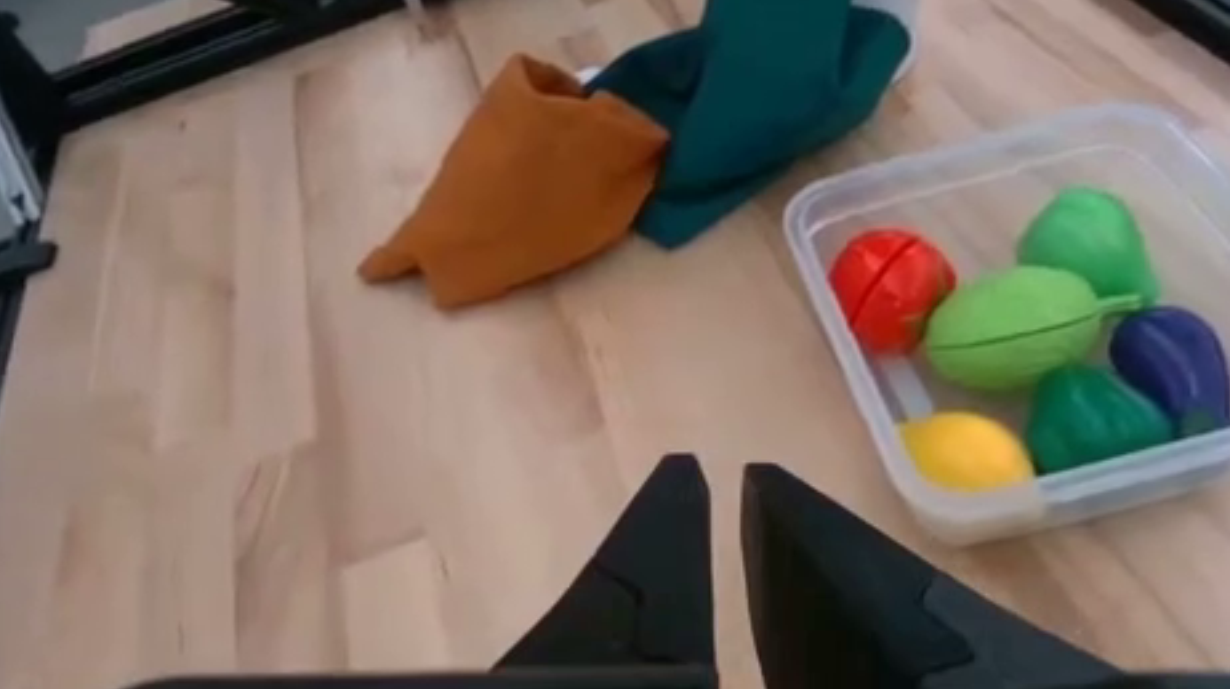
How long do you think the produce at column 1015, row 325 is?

~6.8 centimeters.

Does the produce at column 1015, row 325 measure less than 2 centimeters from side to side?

Nope.

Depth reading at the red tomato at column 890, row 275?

~36.3 centimeters.

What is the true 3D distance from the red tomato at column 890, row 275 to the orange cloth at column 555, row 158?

~17.8 centimeters.

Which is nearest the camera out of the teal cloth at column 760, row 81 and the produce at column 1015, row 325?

The produce.

